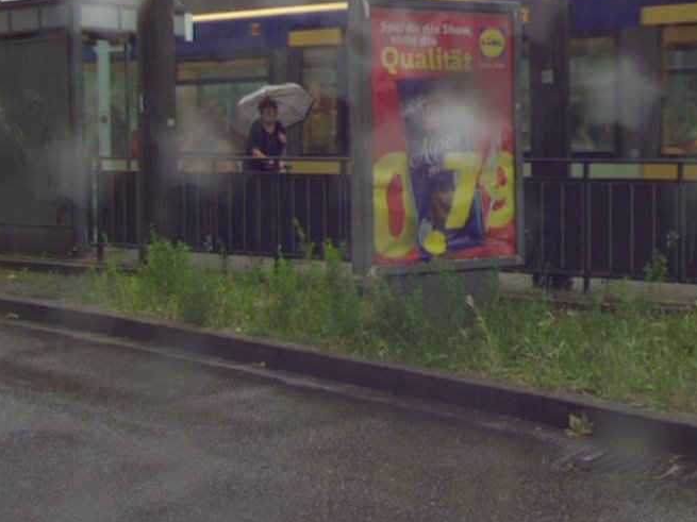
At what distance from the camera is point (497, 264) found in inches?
294

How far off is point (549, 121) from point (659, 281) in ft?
4.63

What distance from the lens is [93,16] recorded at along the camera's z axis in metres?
10.6

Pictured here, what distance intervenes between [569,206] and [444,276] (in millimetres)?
1264

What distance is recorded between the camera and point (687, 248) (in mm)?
7399

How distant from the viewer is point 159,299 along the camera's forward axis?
8.91 meters

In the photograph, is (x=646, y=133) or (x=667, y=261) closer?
(x=667, y=261)

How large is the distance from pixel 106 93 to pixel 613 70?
5.12 m

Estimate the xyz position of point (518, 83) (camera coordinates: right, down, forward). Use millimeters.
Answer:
(1229, -1241, 7511)

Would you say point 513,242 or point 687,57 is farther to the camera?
point 687,57

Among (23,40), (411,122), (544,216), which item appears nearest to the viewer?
(411,122)

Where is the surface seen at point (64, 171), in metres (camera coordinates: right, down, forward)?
(-2.80, -0.87, 10.58)

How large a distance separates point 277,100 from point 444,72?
163 inches

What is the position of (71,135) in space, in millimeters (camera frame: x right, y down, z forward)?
(-2739, -1226, 10598)

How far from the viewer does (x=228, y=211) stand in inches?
378

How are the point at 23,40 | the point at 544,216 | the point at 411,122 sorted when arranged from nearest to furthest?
the point at 411,122, the point at 544,216, the point at 23,40

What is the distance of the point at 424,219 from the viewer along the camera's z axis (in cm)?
731

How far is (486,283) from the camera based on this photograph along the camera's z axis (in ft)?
24.8

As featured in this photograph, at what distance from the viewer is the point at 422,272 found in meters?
7.24

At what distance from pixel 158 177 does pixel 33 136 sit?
2.68m

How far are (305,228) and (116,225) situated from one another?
85.1 inches

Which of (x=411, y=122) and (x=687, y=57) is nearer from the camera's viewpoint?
(x=411, y=122)

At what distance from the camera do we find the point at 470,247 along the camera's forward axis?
24.5 ft
